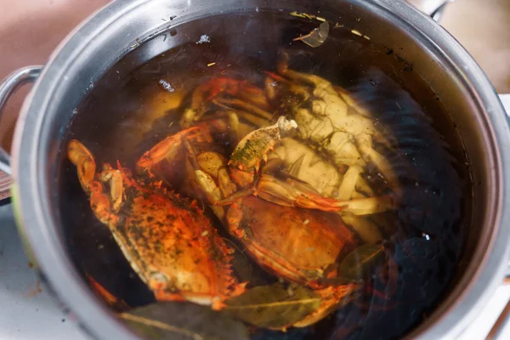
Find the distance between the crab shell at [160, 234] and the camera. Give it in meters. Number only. 0.400
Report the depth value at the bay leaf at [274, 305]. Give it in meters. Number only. 0.382
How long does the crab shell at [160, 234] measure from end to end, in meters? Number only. 0.143
